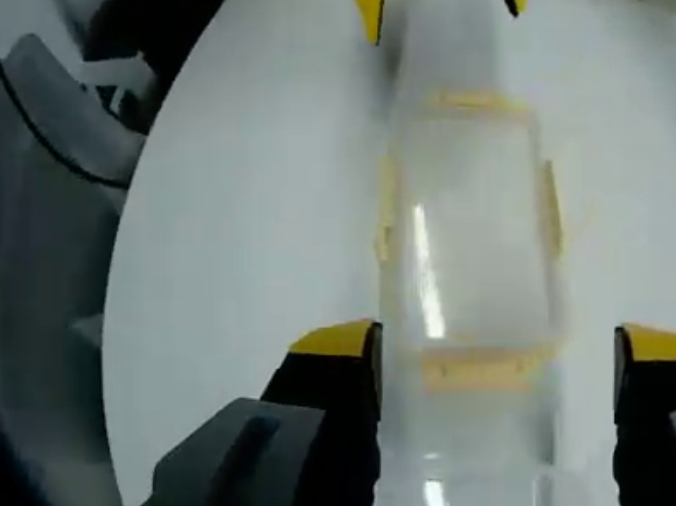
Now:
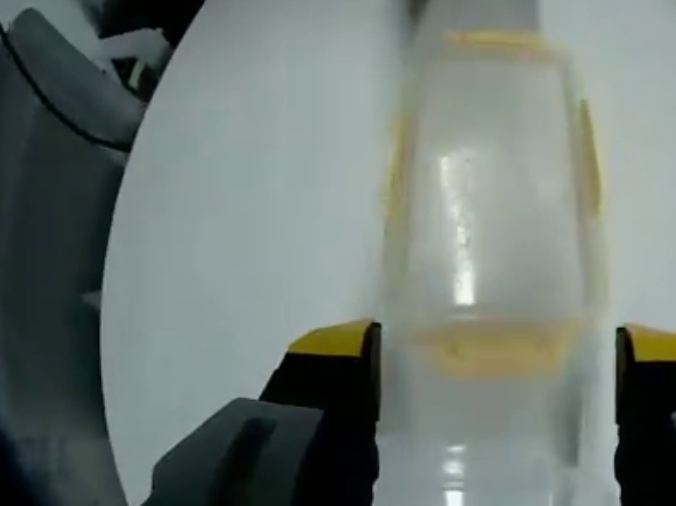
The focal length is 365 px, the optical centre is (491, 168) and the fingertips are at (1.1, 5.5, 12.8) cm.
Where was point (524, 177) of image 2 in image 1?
[495, 225]
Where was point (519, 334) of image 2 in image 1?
[495, 357]
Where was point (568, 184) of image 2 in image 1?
[535, 230]
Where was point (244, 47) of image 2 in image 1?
[236, 95]
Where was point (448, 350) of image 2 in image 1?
[436, 371]
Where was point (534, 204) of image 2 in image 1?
[504, 248]
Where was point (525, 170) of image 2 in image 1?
[497, 219]
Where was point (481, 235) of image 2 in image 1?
[460, 274]
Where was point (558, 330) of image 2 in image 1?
[529, 353]
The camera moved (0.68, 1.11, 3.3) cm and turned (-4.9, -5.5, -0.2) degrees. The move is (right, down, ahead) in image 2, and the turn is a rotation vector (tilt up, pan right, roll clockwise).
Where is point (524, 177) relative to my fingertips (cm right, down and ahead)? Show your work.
In image 1: (495, 225)
Lens distortion: small
Without the rotation = (495, 225) rotated by (4.9, 5.5, 0.2) degrees = (530, 194)
Disparity in y = 194 − 177 = 17 px
Pixels from centre = 194 − 168 = 26 px
Depth = (focal length × move down − pixels from centre × move ahead) ÷ disparity = (365 × 1.11 − 26 × 3.3) ÷ 17 = (405.15 − 85.8) ÷ 17 = 319.35 ÷ 17 = 18.8 cm
Right of the camera = (x − centre x) × depth ÷ focal length = (524 − 491) × 18.8 ÷ 365 = 1.7 cm
Down from the camera = (y − centre y) × depth ÷ focal length = (177 − 168) × 18.8 ÷ 365 = 0.5 cm
Offset = (right, down, depth) − fingertips = (1.7, 0.5, 18.8) − (1.1, 5.5, 12.8) = (0.6, -5.0, 6.0) cm
Would the fingertips close on that exact spot? no
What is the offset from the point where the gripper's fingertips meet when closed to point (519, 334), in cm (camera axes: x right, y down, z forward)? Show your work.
In image 1: (495, 357)
Lens distortion: too large to triangulate
Depth ≈ 16.0 cm
Right of the camera ≈ 1.3 cm
Down from the camera ≈ 7.9 cm
Offset = (right, down, depth) − fingertips = (1.3, 7.9, 16.0) − (1.1, 5.5, 12.8) = (0.2, 2.4, 3.2) cm
Would the fingertips close on that exact spot? no
